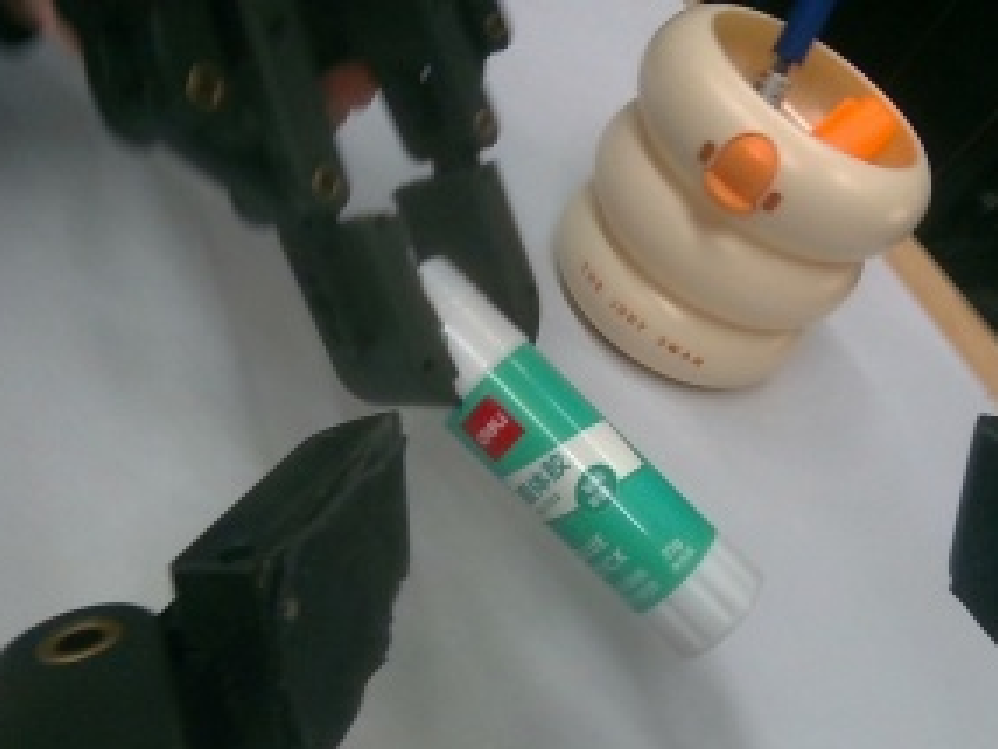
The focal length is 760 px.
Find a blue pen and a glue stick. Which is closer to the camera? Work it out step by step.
Blue pen: pixel (793, 50), depth ≈ 25.3 cm
Glue stick: pixel (527, 425), depth ≈ 14.9 cm
Comparison: 14.9 < 25.3
Closer: glue stick
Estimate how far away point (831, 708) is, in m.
0.222
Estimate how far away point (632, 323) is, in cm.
25.4
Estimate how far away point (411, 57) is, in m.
0.154
